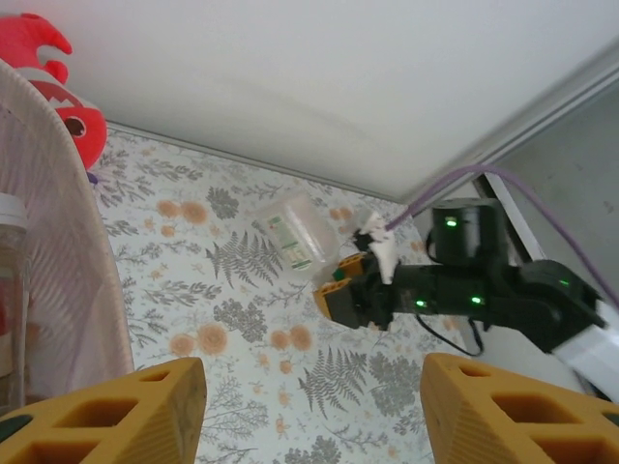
the bottle at (17, 300) distance along gripper axis:
102 mm
the bottle at (17, 300) side relative to gripper (left/right):
left
